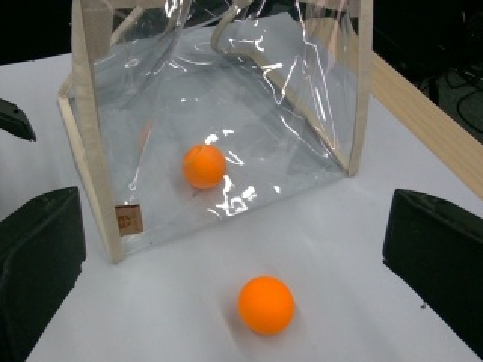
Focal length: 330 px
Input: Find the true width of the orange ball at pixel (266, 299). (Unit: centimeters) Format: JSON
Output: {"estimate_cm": 3.8}
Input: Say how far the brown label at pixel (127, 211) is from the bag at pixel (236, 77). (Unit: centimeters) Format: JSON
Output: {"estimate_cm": 24.7}
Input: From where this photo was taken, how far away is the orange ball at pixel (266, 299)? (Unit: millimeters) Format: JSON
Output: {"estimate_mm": 224}
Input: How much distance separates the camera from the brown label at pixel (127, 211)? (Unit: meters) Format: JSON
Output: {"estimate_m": 0.235}
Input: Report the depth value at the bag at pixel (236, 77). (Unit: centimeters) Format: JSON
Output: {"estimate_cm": 40.7}
